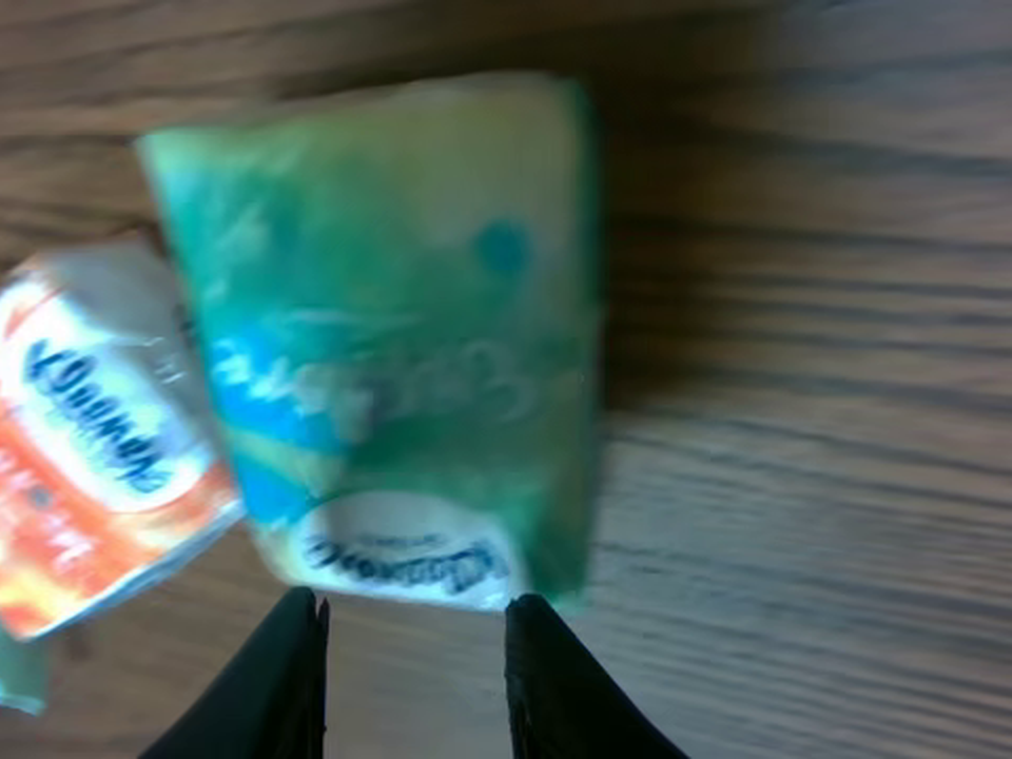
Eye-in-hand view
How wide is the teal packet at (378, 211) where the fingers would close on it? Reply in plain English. Approximately 0.051 m.
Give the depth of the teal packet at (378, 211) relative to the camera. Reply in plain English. I'd say 0.078 m.
